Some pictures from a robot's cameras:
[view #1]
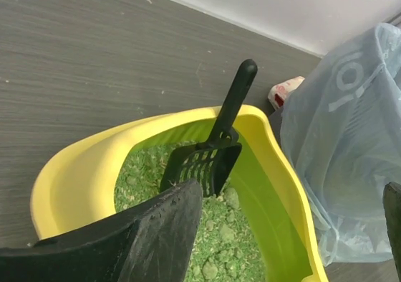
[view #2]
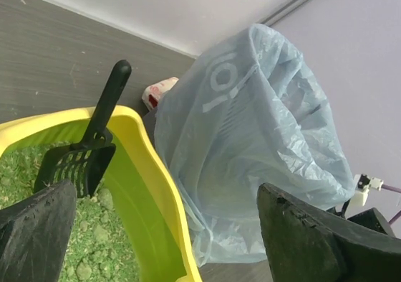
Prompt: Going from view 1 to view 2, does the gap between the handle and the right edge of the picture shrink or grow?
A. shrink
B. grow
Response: B. grow

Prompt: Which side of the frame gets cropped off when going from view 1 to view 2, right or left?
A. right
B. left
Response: B. left

